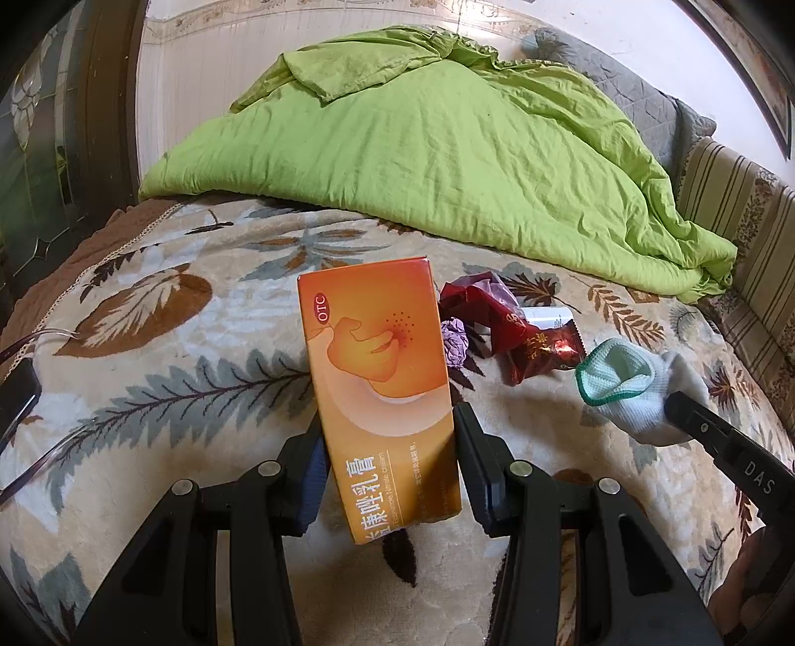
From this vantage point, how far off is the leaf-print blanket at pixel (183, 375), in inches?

6.7

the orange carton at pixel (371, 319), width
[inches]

1.7

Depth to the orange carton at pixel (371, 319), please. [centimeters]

10.0

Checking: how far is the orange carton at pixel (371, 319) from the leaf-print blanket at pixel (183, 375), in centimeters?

15.8

